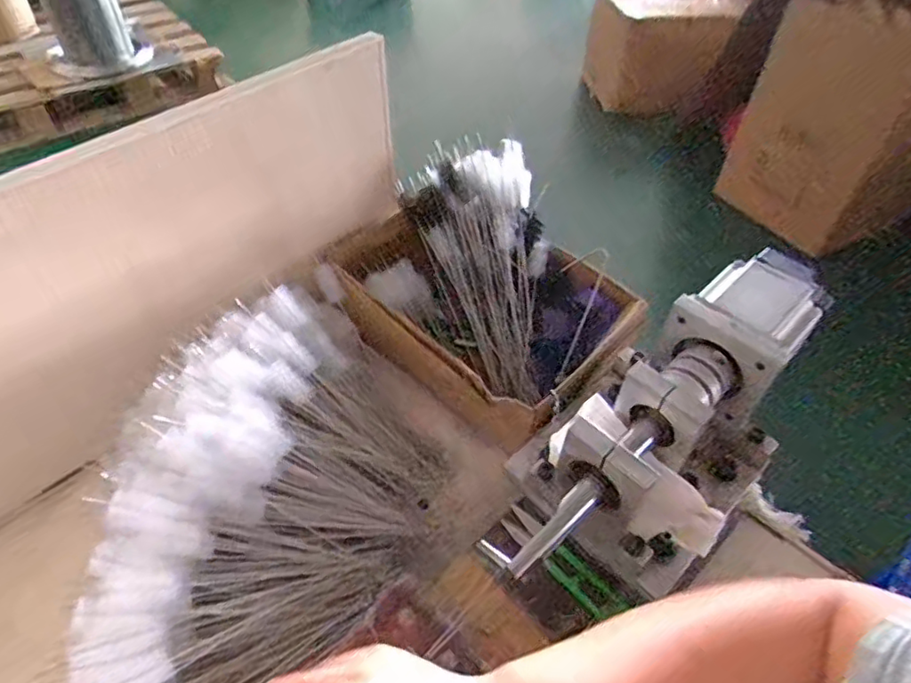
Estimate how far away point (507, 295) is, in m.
0.54
